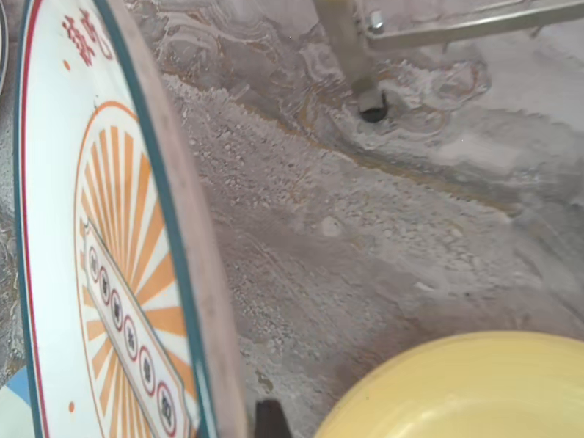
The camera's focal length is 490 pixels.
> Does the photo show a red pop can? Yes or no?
No
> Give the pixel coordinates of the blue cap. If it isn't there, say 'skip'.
skip
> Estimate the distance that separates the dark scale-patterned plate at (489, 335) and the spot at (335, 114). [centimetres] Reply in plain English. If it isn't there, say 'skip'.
skip
